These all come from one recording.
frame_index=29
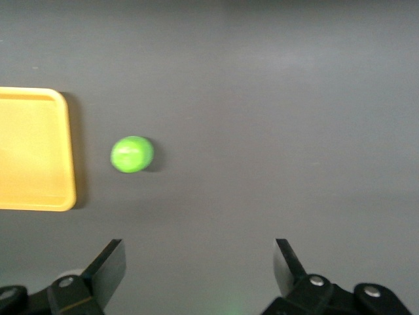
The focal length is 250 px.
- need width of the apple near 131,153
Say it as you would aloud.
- Nine centimetres
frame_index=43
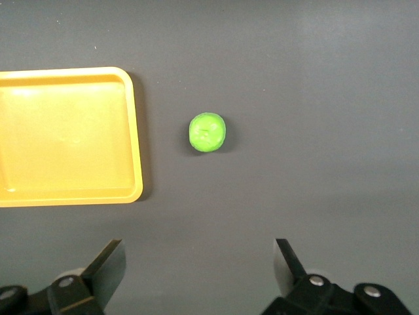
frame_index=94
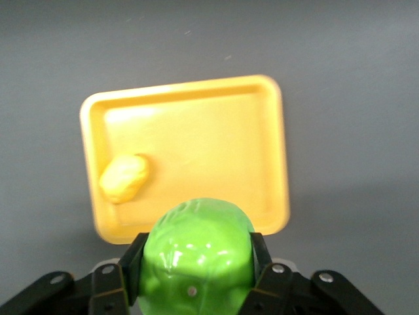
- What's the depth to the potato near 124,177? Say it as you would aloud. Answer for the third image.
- Forty-two centimetres
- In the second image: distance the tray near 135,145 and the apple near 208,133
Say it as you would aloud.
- Fifteen centimetres
